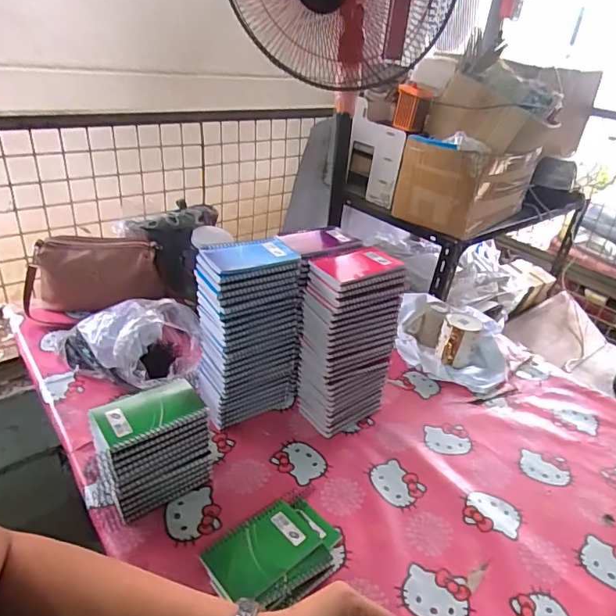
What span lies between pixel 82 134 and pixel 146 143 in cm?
14.1

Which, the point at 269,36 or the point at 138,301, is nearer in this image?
the point at 138,301

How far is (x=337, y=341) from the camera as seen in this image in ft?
2.320

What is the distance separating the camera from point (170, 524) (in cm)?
62.5

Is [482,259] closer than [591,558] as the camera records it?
No

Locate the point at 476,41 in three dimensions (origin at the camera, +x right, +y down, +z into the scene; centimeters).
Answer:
(43.2, -68.2, 118.7)

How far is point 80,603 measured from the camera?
0.350 m

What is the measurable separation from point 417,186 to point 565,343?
0.924 metres

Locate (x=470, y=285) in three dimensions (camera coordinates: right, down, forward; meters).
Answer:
(0.499, -0.068, 1.424)

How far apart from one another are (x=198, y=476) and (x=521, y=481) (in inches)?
19.83

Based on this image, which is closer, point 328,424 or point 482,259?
point 328,424

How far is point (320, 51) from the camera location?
91.0 centimetres

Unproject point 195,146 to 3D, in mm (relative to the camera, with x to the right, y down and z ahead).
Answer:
(-279, -399, 1155)

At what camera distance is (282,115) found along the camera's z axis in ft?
4.175

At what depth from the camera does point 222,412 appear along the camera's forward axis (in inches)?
30.58

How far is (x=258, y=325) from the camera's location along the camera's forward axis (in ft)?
2.368

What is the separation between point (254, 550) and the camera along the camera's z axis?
57.5cm

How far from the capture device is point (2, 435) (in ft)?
3.622

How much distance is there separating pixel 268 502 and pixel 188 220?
0.646m

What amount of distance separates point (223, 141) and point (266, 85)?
1505mm

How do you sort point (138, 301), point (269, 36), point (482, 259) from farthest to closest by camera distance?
point (482, 259), point (269, 36), point (138, 301)

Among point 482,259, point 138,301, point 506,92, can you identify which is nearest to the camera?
point 138,301

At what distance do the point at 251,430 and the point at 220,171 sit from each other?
0.742m
